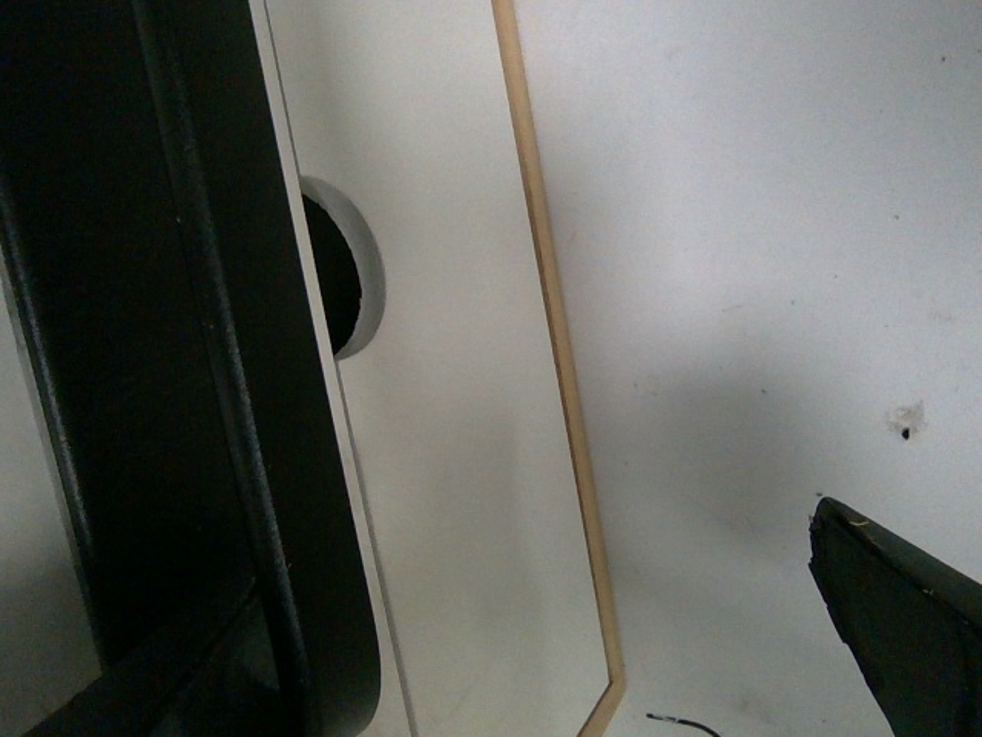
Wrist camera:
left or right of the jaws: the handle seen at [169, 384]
left

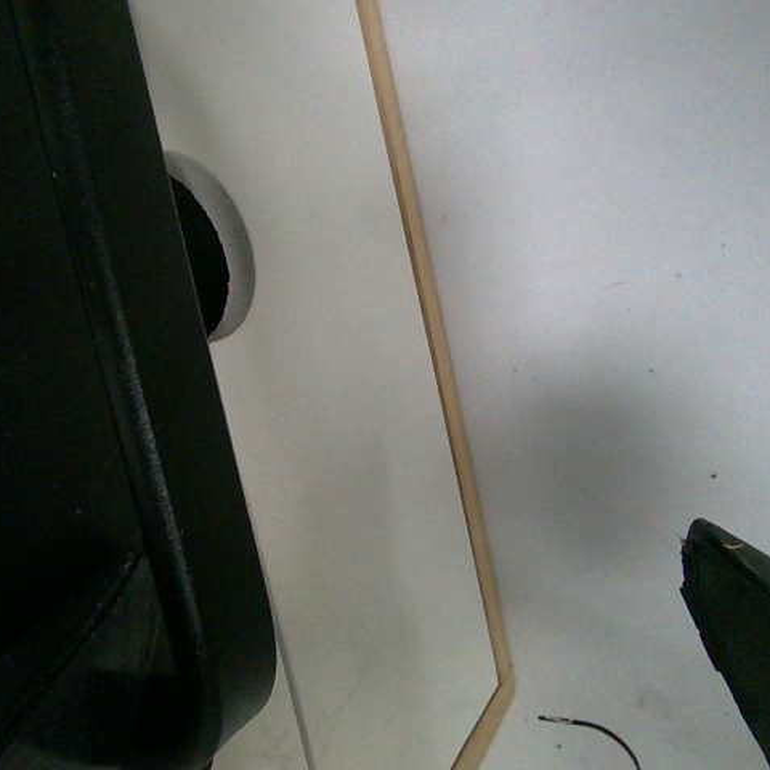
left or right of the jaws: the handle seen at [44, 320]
left

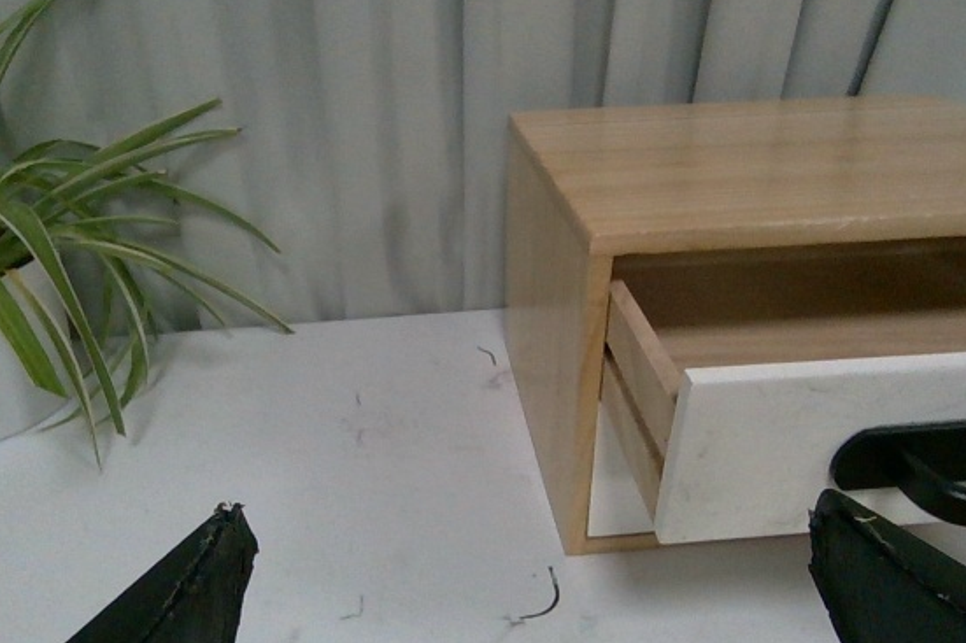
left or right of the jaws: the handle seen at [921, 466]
right

